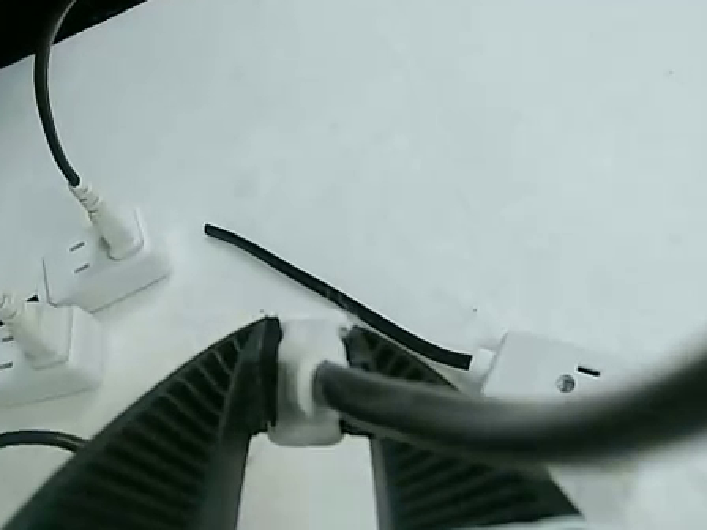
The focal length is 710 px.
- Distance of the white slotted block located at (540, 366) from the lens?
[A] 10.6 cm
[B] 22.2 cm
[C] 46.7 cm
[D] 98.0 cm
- B
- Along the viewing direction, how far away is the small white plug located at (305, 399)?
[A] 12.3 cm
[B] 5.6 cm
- A
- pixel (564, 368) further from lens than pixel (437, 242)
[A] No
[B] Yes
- A
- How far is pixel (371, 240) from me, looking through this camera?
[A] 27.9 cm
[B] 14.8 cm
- A
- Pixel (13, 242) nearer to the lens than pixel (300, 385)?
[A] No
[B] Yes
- A
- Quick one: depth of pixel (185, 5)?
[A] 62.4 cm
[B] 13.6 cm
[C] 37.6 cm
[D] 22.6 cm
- C
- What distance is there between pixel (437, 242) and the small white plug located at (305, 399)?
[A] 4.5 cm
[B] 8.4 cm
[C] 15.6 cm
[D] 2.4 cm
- C
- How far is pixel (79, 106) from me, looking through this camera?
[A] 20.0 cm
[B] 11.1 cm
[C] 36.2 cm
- C
